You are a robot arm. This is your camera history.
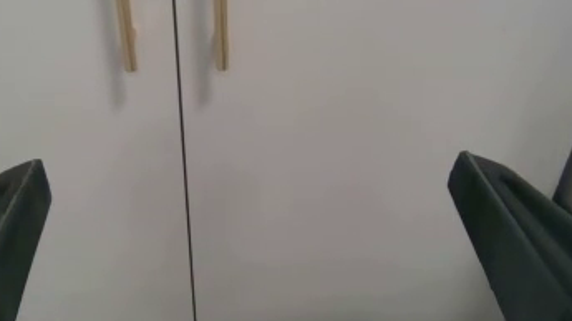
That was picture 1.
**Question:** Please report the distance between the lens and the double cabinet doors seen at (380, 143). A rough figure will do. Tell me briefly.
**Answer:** Somewhere near 21in.

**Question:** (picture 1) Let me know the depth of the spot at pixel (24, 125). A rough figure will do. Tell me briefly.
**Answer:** The camera is 19in from the spot at pixel (24, 125).

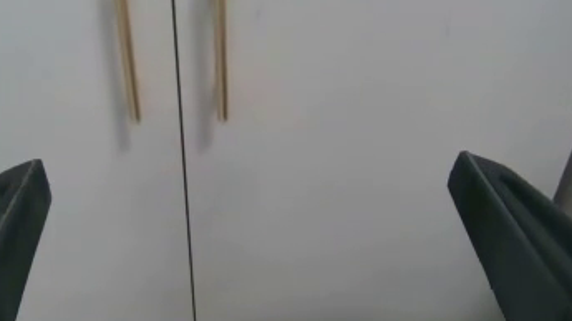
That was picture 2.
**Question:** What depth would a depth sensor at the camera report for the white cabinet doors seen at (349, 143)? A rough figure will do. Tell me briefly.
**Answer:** Somewhere near 21in.

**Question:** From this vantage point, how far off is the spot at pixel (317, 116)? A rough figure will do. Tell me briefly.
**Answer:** Somewhere near 20in.

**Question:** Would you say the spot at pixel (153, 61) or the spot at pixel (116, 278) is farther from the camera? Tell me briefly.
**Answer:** the spot at pixel (116, 278)

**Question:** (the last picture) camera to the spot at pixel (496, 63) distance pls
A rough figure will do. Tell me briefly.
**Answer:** Depth: 20in.

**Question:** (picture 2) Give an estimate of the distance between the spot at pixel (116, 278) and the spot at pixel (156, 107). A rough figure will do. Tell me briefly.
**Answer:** Best guess: 9in.

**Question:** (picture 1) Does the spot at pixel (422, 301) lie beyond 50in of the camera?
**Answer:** no

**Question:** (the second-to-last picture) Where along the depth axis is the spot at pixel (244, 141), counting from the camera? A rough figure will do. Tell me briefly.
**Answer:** Roughly 20in.

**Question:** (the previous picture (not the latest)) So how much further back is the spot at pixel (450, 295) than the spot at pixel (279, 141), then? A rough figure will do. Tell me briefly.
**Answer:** The spot at pixel (450, 295) is farther by 6in.

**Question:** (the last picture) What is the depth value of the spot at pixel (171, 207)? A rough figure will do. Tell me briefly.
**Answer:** Close to 21in.

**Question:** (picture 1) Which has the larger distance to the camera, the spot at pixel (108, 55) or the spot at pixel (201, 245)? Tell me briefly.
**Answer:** I'd go with the spot at pixel (201, 245).

